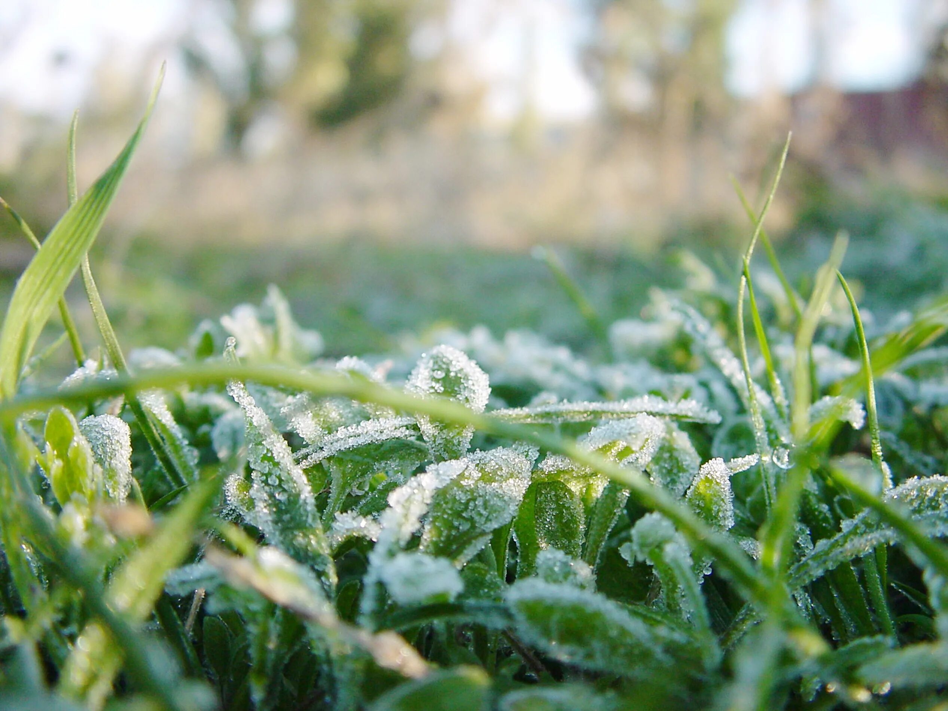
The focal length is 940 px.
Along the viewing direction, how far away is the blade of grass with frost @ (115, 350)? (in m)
0.115 m
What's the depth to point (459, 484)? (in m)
0.109 m
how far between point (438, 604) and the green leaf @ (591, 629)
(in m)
0.016 m
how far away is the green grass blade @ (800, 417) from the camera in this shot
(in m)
0.090 m
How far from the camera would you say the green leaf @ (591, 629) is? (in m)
0.095 m
